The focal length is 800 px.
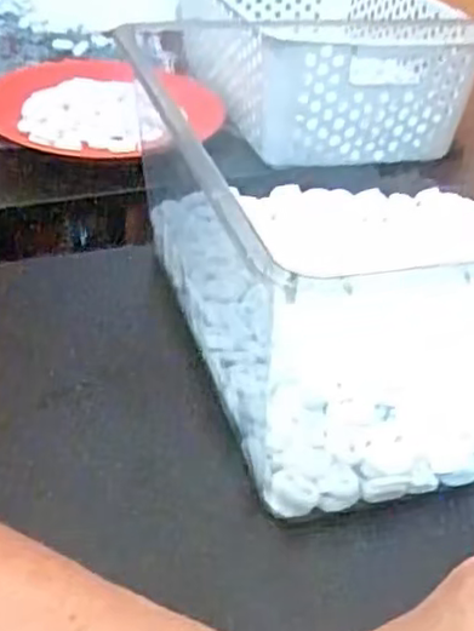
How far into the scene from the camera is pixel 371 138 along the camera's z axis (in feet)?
2.162

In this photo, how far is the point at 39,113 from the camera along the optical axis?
2.145ft

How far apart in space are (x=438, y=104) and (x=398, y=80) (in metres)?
0.058

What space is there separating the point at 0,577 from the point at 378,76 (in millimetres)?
483

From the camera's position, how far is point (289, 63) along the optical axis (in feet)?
2.001

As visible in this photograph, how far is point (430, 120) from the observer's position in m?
0.673

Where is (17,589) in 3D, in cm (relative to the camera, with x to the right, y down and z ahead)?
(-6.6, 8.2, 24.6)

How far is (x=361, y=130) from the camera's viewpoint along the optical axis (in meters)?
0.647

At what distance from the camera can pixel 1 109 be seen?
670 mm

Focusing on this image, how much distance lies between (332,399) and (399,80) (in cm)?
32.7

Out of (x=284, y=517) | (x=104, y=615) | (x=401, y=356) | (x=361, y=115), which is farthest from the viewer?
(x=361, y=115)

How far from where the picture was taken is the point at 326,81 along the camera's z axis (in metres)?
0.610

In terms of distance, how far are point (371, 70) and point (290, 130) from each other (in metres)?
0.081

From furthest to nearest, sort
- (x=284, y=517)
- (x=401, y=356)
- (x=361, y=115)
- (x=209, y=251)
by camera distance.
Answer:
1. (x=361, y=115)
2. (x=209, y=251)
3. (x=401, y=356)
4. (x=284, y=517)

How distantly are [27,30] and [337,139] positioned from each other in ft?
1.427

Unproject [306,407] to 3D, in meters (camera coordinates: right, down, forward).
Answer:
(0.034, 0.045, 0.394)

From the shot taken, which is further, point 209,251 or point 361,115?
point 361,115

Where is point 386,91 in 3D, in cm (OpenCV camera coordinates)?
(11.8, -17.7, 62.6)

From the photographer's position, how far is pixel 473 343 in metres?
0.426

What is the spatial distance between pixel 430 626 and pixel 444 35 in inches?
19.78

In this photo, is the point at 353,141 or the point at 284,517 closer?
the point at 284,517

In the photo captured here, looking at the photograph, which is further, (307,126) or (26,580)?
(307,126)

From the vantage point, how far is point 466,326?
42.9cm
